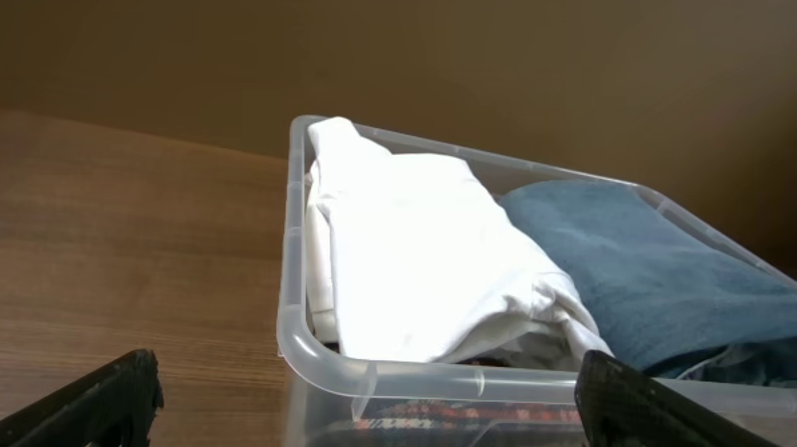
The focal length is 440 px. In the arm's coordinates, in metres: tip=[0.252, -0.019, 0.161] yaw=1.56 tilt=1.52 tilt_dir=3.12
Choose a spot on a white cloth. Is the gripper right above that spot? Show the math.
White cloth: pixel (439, 284)
Where the gripper would land: below the picture
Error right in the picture ≈ 0.051 m
Error up in the picture ≈ 0.113 m
Picture right, in the arm's axes = (cos(yaw), sin(yaw)) = (cos(1.56), sin(1.56)) = (0.011, 1.000)
Picture up, in the arm's axes = (-sin(yaw), cos(yaw)) = (-1.000, 0.011)
Move = error right * picture right + error up * picture up = 0.051 * (0.011, 1.000) + 0.113 * (-1.000, 0.011) = (-0.112, 0.052) m
Goal = tip + move = (0.252, -0.019) + (-0.112, 0.052) = (0.140, 0.033) m
Distance to move = sqrt((-0.112)^2 + 0.052^2) = 0.123 m
Lined up (within 0.02 m)? 0.123 >= 0.02, so no
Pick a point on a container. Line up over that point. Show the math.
Container: pixel (367, 406)
Where the gripper would land: below the picture
Error right in the picture ≈ 0.017 m
Error up in the picture ≈ 0.043 m
Picture right, in the arm's axes = (cos(yaw), sin(yaw)) = (cos(1.56), sin(1.56)) = (0.011, 1.000)
Picture up, in the arm's axes = (-sin(yaw), cos(yaw)) = (-1.000, 0.011)
Move = error right * picture right + error up * picture up = 0.017 * (0.011, 1.000) + 0.043 * (-1.000, 0.011) = (-0.043, 0.017) m
Goal = tip + move = (0.252, -0.019) + (-0.043, 0.017) = (0.209, -0.002) m
Distance to move = sqrt((-0.043)^2 + 0.017^2) = 0.046 m
Lined up already (within 0.02 m)? 0.046 >= 0.02, so no
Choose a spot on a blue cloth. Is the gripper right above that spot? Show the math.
Blue cloth: pixel (680, 302)
Where the gripper would land: below the picture
Error right in the picture ≈ 0.206 m
Error up in the picture ≈ 0.137 m
Picture right, in the arm's axes = (cos(yaw), sin(yaw)) = (cos(1.56), sin(1.56)) = (0.011, 1.000)
Picture up, in the arm's axes = (-sin(yaw), cos(yaw)) = (-1.000, 0.011)
Move = error right * picture right + error up * picture up = 0.206 * (0.011, 1.000) + 0.137 * (-1.000, 0.011) = (-0.135, 0.208) m
Goal = tip + move = (0.252, -0.019) + (-0.135, 0.208) = (0.117, 0.189) m
Distance to move = sqrt((-0.135)^2 + 0.208^2) = 0.248 m
Lined up (within 0.02 m)? 0.248 >= 0.02, so no
